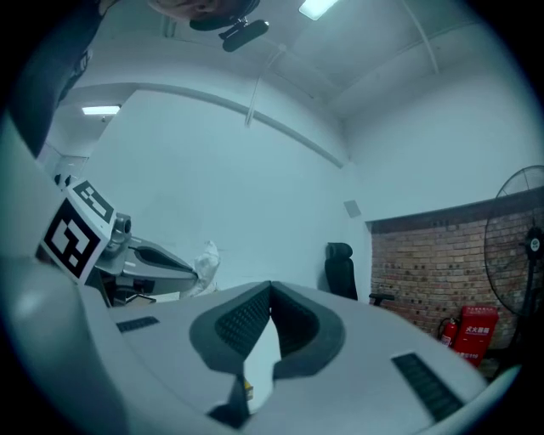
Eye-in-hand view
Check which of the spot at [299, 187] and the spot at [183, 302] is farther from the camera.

the spot at [299, 187]

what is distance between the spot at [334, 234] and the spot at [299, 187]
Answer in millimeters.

604 mm

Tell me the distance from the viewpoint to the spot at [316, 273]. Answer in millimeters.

1035 mm

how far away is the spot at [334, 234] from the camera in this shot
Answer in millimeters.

1219 mm

